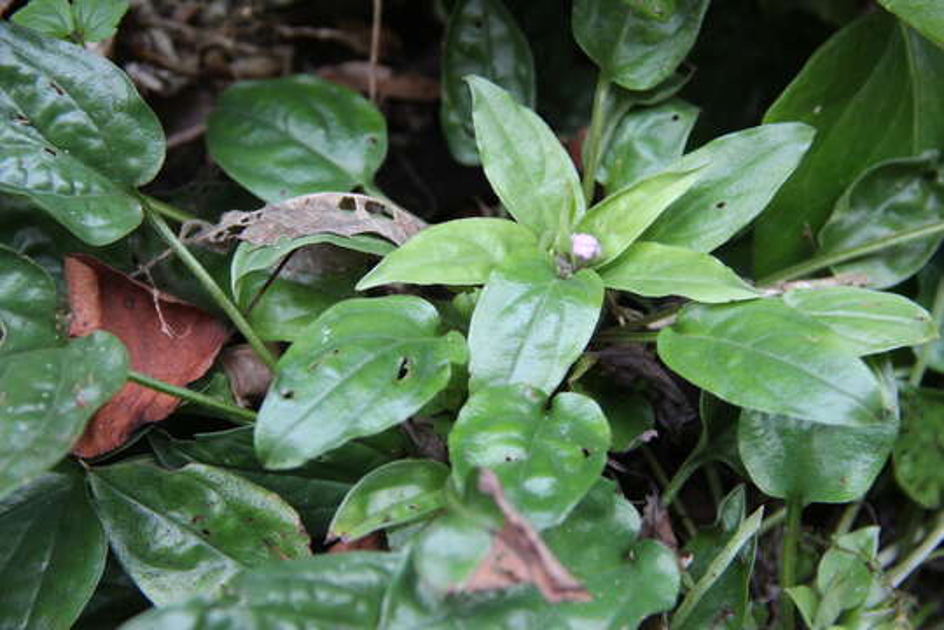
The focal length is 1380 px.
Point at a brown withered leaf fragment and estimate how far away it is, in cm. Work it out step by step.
Location: (145, 342)
Edge pixels: (123, 273), (152, 420)
Span in pixels = √((152 - 123)² + (420 - 273)²) = 150 px
True span ≈ 3.8 cm
Depth = focal length × true span / span in pixels = 1380 × 3.8 / 150 = 35.0 cm
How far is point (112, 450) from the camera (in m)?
0.328
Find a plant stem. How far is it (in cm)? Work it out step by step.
Location: (212, 287)
Edge pixels: (145, 200), (275, 366)
Span in pixels = √((275 - 145)² + (366 - 200)²) = 211 px
True span ≈ 5.2 cm
Depth = focal length × true span / span in pixels = 1380 × 5.2 / 211 = 34.0 cm
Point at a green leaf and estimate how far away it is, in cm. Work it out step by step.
Location: (771, 363)
Edge pixels: (665, 329), (881, 399)
Span in pixels = √((881 - 665)² + (399 - 329)²) = 227 px
True span ≈ 5.0 cm
Depth = focal length × true span / span in pixels = 1380 × 5.0 / 227 = 30.4 cm
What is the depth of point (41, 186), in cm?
33.2
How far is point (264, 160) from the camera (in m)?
0.380
